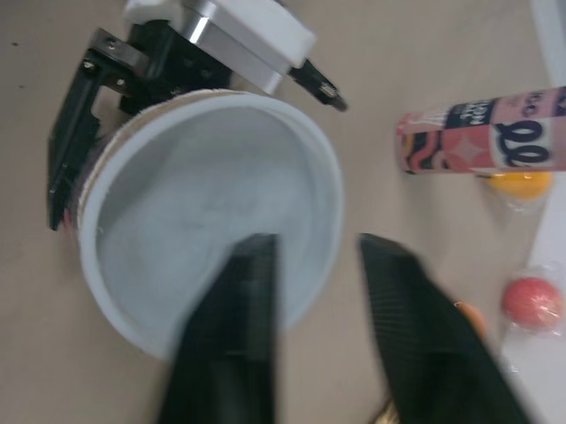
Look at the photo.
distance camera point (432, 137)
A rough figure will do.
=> 31cm
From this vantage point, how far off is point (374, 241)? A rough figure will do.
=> 9cm
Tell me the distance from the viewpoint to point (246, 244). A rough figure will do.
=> 9cm
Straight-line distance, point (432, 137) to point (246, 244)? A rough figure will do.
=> 28cm
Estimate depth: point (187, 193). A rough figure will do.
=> 11cm
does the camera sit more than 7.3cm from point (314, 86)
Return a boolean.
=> True
